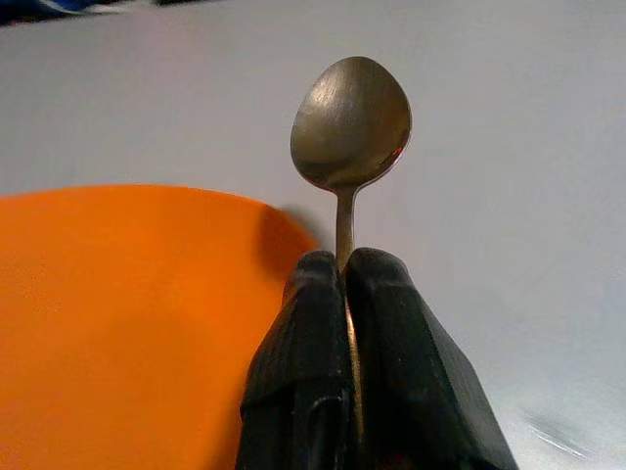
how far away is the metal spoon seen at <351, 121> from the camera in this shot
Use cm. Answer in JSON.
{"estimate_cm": 12.6}
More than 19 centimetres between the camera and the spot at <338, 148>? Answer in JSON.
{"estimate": false}
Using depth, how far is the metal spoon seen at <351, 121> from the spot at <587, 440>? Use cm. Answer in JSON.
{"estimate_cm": 10.7}
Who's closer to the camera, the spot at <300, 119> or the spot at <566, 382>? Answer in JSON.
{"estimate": "spot at <566, 382>"}
